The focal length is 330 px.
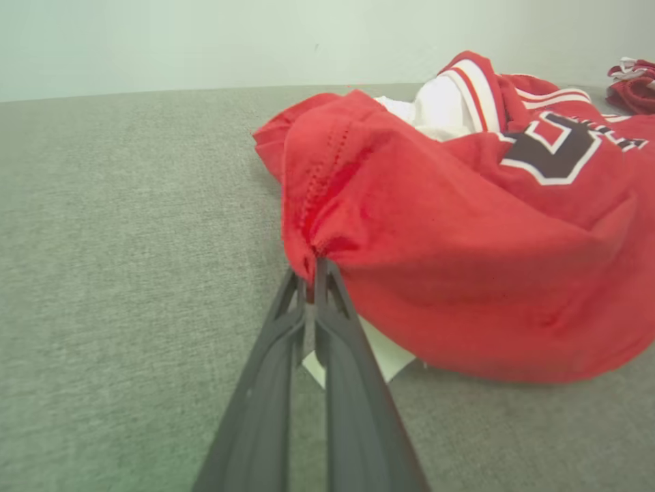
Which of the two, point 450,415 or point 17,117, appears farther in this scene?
point 17,117

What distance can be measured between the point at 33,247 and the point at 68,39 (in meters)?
0.386

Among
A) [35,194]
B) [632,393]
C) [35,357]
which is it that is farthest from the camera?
[35,194]

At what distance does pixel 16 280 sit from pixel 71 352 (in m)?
0.046

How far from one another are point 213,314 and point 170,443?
1.80 inches

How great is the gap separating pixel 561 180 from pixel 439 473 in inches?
5.11

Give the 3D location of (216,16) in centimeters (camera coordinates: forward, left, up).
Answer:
(41.7, 14.2, 29.4)

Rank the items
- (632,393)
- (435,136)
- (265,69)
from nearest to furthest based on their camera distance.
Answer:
(632,393) < (435,136) < (265,69)

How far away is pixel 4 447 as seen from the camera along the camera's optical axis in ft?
0.283

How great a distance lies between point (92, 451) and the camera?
0.297ft

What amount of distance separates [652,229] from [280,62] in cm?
47.0

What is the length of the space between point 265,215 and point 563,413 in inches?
5.96

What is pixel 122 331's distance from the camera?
0.115 metres

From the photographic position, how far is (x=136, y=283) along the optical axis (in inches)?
5.09

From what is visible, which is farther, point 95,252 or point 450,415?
point 95,252

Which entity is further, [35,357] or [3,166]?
[3,166]

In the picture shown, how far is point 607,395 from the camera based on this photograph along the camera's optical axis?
0.133m

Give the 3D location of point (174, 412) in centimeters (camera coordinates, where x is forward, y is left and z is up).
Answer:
(10.1, 5.0, -5.4)

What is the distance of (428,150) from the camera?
0.407 ft

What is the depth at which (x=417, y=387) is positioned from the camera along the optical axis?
0.396 ft

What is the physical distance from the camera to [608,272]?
0.433 feet

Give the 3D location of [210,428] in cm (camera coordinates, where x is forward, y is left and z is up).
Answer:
(10.0, 3.7, -5.8)

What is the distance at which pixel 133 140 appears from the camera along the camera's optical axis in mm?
205
